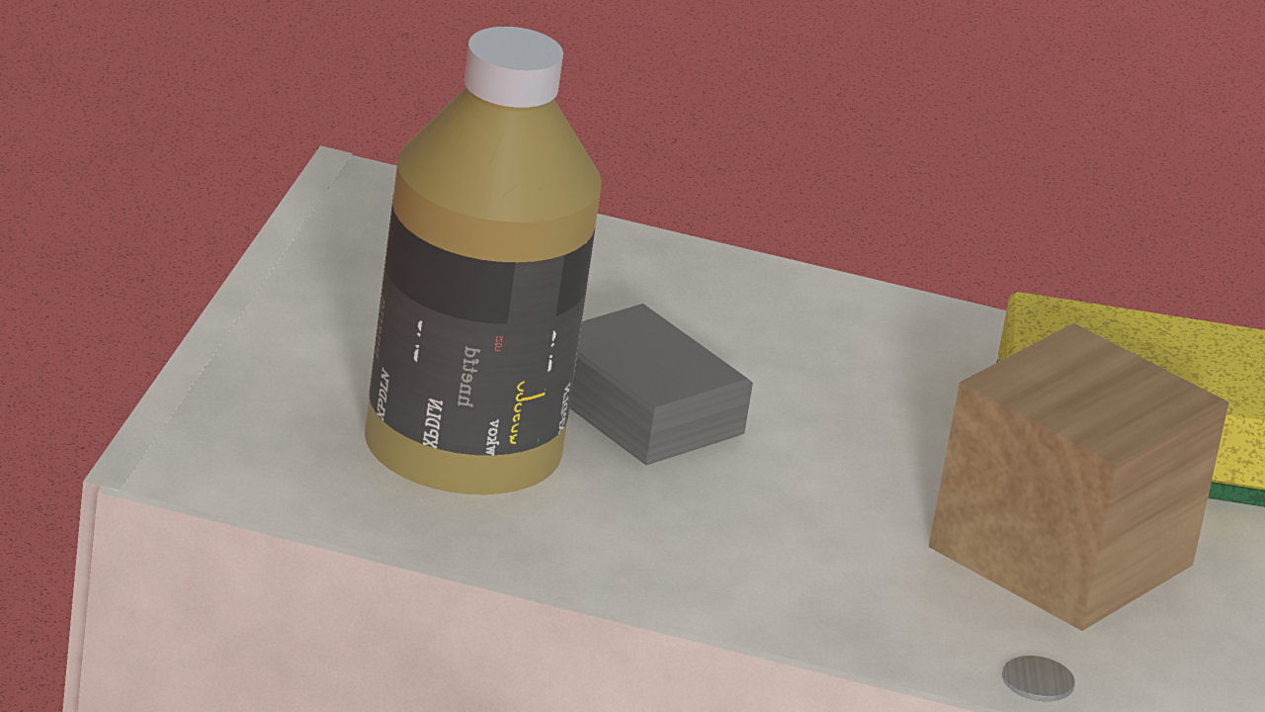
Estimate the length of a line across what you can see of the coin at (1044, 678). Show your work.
Actual size ≈ 2.3 cm
Endpoints: (1003, 678), (1073, 678)
Apparent size = 1073 - 1003 = 70 px
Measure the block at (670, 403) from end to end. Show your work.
Actual size ≈ 5.8 cm
Endpoints: (580, 338), (722, 440)
Apparent size = √((722 - 580)² + (440 - 338)²) = 175 px
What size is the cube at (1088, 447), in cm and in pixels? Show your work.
Actual size ≈ 8.8 cm
Endpoints: (1014, 594), (1136, 355)
Apparent size = √((1136 - 1014)² + (594 - 355)²) = 268 px
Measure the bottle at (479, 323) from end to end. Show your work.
Actual size ≈ 15.3 cm
Endpoints: (457, 493), (518, 28)
Apparent size = √((518 - 457)² + (493 - 28)²) = 469 px
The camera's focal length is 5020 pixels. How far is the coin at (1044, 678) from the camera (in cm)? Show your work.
Depth = focal length × actual size / apparent size = 5020 × 2.3 / 70 = 164.9 cm
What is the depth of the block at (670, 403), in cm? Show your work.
Depth = focal length × actual size / apparent size = 5020 × 5.8 / 175 = 166.4 cm
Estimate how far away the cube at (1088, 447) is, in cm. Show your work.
Depth = focal length × actual size / apparent size = 5020 × 8.8 / 268 = 164.8 cm
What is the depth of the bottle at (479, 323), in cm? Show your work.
Depth = focal length × actual size / apparent size = 5020 × 15.3 / 469 = 163.8 cm
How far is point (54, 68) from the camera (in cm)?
286.8
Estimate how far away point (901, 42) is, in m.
3.042
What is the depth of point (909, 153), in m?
2.916
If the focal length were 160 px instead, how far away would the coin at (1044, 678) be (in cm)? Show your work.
Depth = focal length × actual size / apparent size = 160 × 2.3 / 70 = 5.3 cm
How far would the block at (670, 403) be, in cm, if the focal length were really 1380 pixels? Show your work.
Depth = focal length × actual size / apparent size = 1380 × 5.8 / 175 = 45.7 cm
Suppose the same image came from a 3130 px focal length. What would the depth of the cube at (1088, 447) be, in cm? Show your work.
Depth = focal length × actual size / apparent size = 3130 × 8.8 / 268 = 102.8 cm
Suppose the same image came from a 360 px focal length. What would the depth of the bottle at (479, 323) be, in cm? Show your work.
Depth = focal length × actual size / apparent size = 360 × 15.3 / 469 = 11.7 cm
